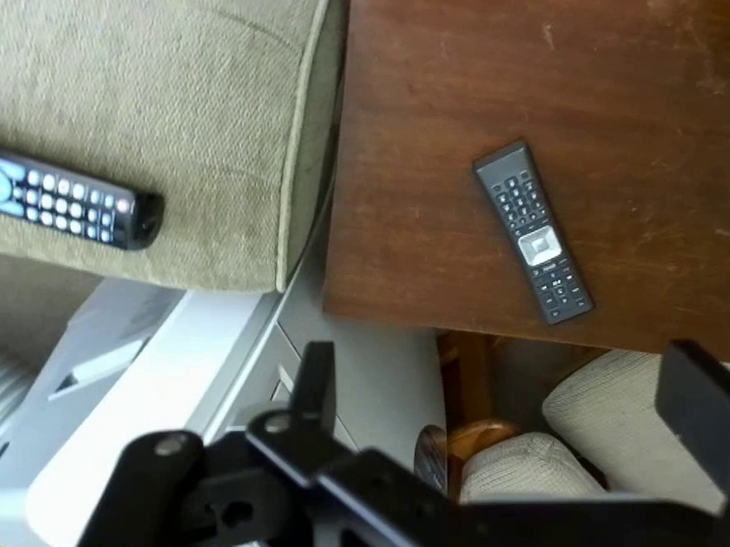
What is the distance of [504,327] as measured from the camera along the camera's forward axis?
63.4 centimetres

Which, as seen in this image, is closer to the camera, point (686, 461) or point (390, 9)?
point (390, 9)

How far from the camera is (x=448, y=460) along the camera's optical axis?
106.7 centimetres

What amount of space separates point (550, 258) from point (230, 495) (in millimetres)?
515

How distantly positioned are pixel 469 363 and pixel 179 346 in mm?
713

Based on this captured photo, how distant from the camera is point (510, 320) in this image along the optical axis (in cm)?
63.0

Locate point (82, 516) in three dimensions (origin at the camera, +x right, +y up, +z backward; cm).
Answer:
(-20.7, -17.8, -44.9)

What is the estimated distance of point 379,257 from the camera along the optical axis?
23.68 inches

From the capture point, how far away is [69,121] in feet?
1.391

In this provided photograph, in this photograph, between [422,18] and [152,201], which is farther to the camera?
[422,18]

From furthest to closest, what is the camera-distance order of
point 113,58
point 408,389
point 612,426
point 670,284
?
point 612,426 > point 408,389 > point 670,284 > point 113,58

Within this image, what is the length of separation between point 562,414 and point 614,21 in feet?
2.320

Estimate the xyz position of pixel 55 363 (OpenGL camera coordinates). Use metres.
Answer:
(-0.387, -0.113, -0.771)

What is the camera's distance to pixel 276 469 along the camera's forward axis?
10.5 cm

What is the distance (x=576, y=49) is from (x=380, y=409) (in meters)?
0.479

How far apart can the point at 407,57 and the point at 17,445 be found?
1.672 ft

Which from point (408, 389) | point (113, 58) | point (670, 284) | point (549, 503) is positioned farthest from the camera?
point (408, 389)

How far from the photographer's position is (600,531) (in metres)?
0.087

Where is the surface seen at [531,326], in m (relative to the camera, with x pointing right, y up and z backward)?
(0.176, -0.056, -0.633)

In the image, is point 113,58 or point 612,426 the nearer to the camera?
point 113,58

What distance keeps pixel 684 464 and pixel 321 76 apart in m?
0.944

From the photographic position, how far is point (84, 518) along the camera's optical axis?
0.448 m

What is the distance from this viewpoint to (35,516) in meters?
0.447
